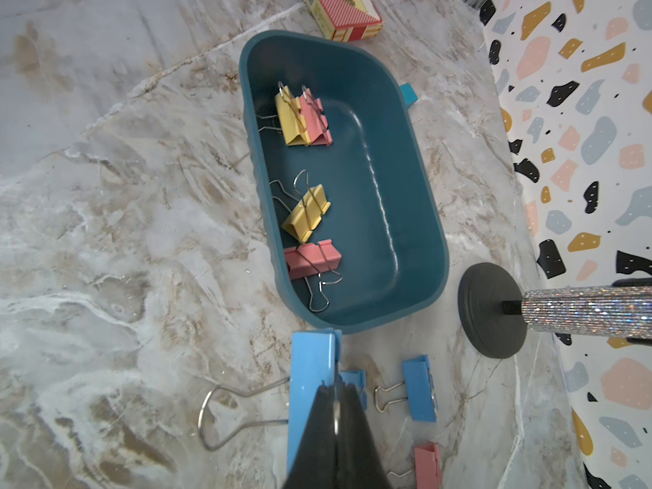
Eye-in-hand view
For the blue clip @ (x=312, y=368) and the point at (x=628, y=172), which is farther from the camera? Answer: The point at (x=628, y=172)
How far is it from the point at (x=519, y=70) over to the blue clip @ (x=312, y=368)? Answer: 0.637 metres
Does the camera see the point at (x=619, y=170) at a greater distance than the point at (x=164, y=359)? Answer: Yes
